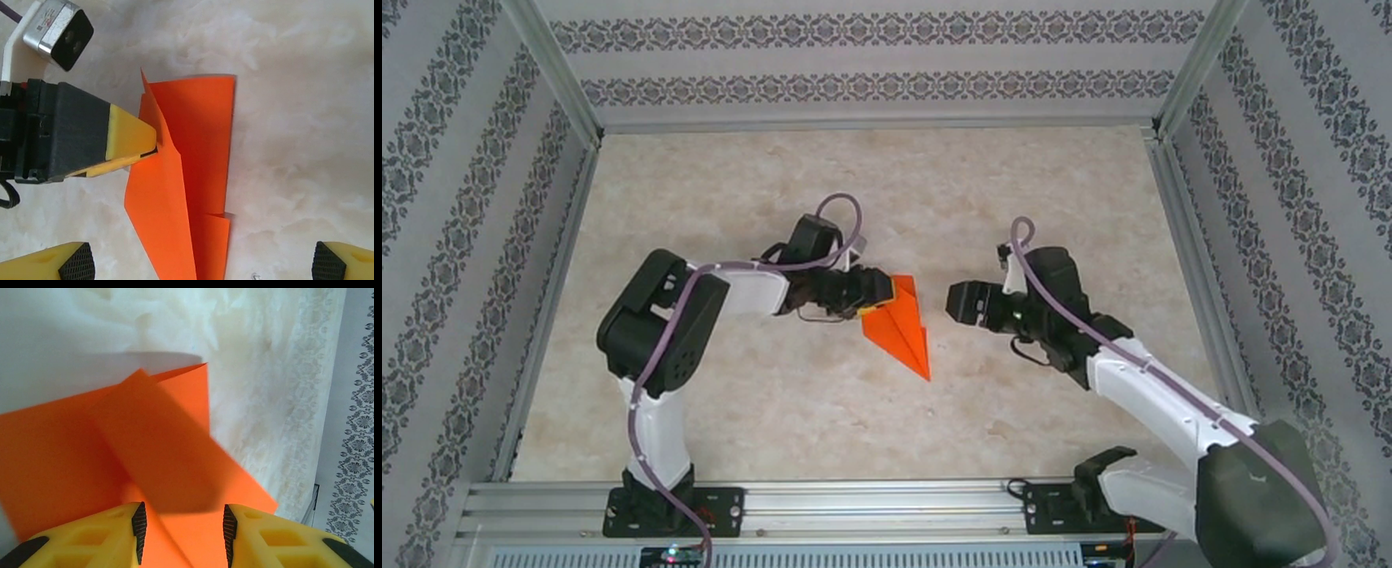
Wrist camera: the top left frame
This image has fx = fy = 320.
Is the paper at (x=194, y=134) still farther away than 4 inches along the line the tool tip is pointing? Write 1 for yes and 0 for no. 1
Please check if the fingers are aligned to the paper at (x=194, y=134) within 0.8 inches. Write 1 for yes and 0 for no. 0
